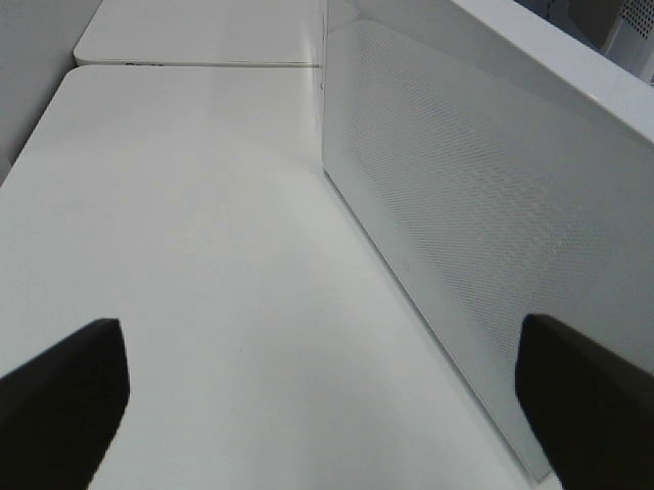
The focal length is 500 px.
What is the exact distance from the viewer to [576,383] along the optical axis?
9.8 centimetres

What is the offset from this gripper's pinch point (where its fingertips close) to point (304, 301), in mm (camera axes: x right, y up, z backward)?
(-18, -37, -320)

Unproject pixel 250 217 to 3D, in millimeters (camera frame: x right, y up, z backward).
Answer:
(-75, 5, -510)

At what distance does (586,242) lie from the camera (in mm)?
237

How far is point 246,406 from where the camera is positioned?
1.236 feet

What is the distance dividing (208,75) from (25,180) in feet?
0.885

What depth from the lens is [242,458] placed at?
1.153 feet

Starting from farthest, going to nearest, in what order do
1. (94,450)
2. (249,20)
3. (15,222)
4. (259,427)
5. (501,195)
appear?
(249,20) → (15,222) → (259,427) → (501,195) → (94,450)

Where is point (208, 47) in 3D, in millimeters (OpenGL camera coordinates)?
(-171, 258, -747)

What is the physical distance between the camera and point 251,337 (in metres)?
0.417

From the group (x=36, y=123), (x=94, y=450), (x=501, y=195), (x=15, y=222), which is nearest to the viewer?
(x=94, y=450)

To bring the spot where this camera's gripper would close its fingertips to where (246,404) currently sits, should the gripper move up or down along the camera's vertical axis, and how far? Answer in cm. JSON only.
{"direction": "down", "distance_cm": 10.4}

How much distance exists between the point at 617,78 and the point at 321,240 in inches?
12.19

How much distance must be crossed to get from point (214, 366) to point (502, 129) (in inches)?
10.89

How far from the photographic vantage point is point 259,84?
680mm

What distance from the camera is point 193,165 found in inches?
22.19

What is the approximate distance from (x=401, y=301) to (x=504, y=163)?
19.8 cm

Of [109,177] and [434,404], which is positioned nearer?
[434,404]

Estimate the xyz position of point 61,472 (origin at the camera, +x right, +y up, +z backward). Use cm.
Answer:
(-4.8, -4.6, -9.3)

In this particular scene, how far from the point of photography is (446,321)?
399 millimetres

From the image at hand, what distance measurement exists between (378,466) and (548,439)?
0.882ft

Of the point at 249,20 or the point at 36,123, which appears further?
the point at 249,20

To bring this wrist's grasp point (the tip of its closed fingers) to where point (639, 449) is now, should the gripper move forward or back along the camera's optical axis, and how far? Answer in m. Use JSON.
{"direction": "back", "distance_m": 0.041}

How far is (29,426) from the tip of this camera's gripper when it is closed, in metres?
0.061

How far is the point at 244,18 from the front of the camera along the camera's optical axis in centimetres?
80.9

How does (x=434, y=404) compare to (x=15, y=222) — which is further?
(x=15, y=222)

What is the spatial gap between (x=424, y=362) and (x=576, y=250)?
0.191m
